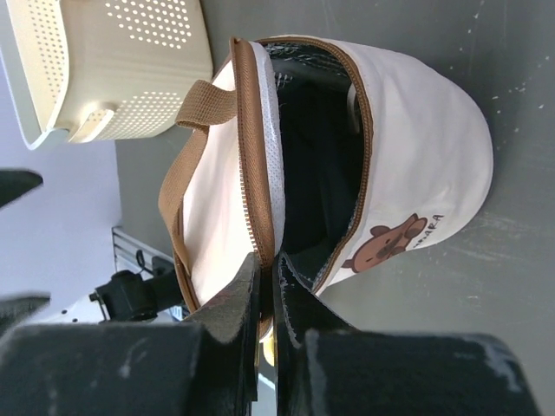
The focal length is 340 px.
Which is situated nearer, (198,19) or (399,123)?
(399,123)

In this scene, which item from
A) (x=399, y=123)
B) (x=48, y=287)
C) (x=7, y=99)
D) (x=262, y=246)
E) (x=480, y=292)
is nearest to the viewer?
(x=262, y=246)

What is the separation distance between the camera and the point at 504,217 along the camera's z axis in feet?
0.893

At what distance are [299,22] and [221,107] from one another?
27.0 centimetres

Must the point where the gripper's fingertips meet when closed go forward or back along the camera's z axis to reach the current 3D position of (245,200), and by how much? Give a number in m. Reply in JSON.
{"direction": "back", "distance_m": 0.020}

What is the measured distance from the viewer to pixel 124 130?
516mm

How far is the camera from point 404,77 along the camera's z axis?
18.5cm

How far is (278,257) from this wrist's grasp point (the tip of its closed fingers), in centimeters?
1.9

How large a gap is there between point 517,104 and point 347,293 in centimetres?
24.4

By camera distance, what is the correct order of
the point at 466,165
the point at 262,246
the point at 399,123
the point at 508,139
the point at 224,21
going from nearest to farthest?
the point at 262,246, the point at 399,123, the point at 466,165, the point at 508,139, the point at 224,21

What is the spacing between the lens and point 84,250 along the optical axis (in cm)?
80.3

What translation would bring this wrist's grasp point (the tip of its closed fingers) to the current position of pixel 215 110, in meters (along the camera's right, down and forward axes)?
(-0.025, -0.067, 0.011)

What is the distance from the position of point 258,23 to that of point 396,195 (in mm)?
328

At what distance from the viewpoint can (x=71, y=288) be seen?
79.8 cm

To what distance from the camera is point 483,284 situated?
29.1cm

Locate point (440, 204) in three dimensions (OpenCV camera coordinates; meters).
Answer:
(0.109, -0.004, 0.225)

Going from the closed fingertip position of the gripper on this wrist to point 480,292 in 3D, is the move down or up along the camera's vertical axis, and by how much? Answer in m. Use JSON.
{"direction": "down", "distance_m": 0.051}

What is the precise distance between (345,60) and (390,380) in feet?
0.509

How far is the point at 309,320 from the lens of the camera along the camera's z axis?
7.7 centimetres

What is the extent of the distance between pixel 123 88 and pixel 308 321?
418 mm

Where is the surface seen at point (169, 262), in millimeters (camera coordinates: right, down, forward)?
(-209, 99, 657)

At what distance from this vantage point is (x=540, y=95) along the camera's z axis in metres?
0.244

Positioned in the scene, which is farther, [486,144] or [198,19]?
[198,19]

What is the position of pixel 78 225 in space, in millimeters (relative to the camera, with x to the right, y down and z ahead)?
(-462, 35, 782)

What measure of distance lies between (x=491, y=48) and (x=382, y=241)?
0.184 metres

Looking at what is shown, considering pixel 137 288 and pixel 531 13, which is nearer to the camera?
pixel 531 13

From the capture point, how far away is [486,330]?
29.4 centimetres
